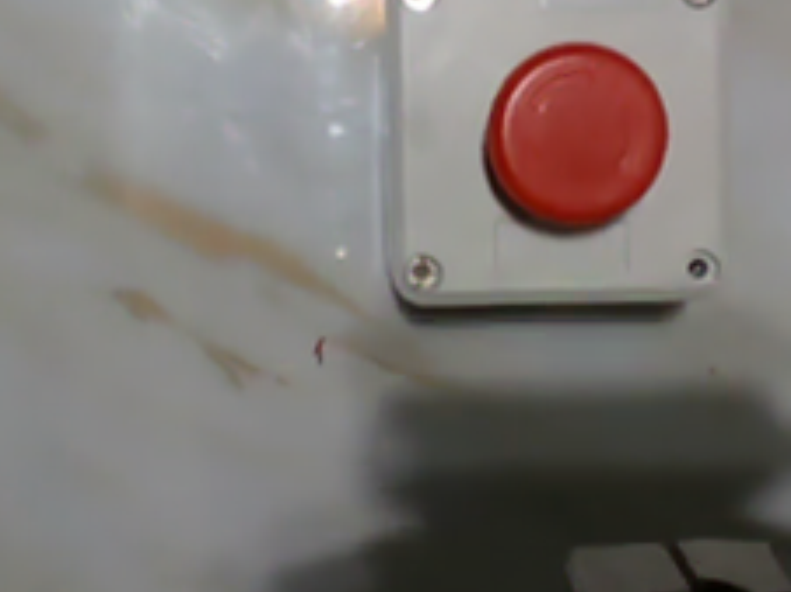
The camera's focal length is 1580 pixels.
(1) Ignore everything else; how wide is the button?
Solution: 34 millimeters
